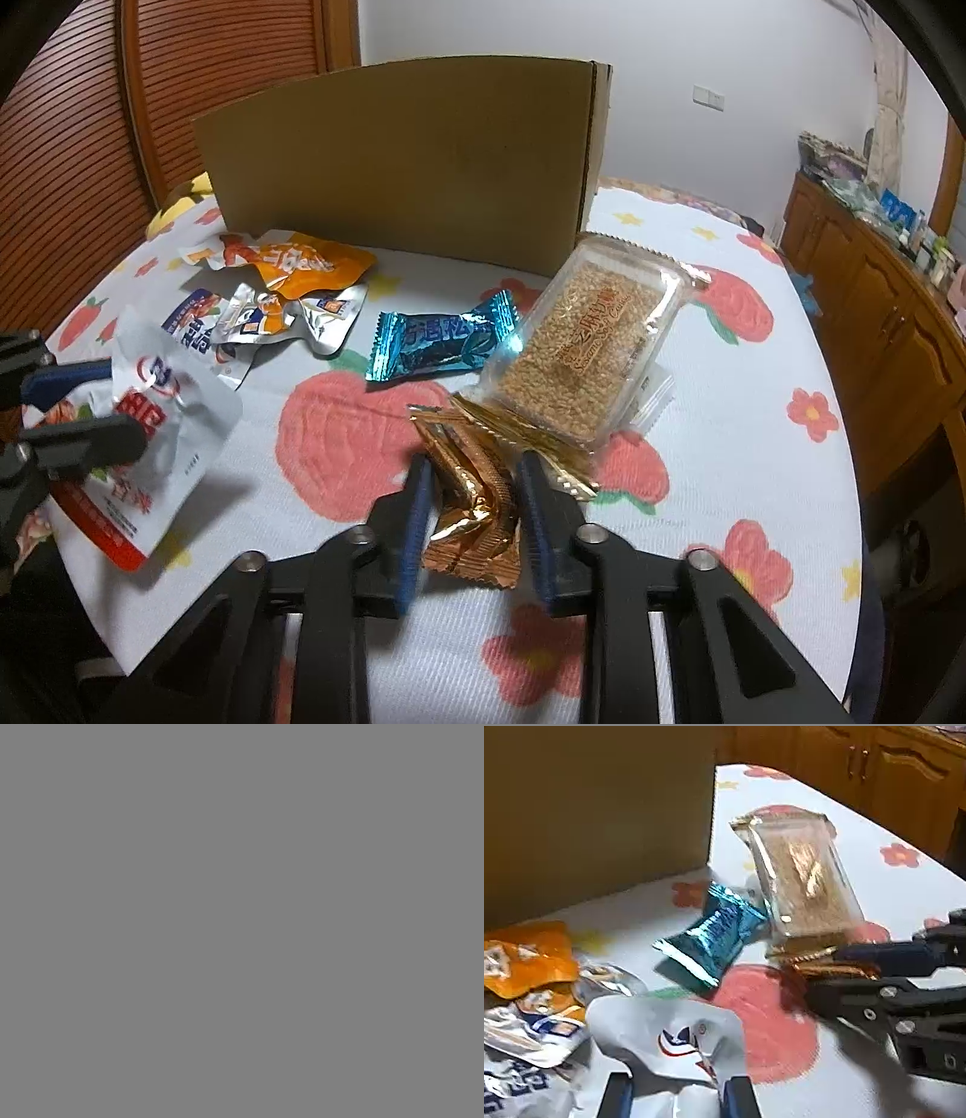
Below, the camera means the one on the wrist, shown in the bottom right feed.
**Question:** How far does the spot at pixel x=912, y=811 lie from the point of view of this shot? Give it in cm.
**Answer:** It's about 131.7 centimetres away.

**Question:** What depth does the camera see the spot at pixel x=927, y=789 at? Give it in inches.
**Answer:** I'd say 48.6 inches.

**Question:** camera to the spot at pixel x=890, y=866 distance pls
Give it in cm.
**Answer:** About 34.1 centimetres.

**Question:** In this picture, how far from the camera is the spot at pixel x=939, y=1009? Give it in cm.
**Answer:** Somewhere near 15.5 centimetres.

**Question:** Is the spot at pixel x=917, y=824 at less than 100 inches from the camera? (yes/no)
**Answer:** yes

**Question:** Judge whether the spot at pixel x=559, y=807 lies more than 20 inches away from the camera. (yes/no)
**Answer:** no

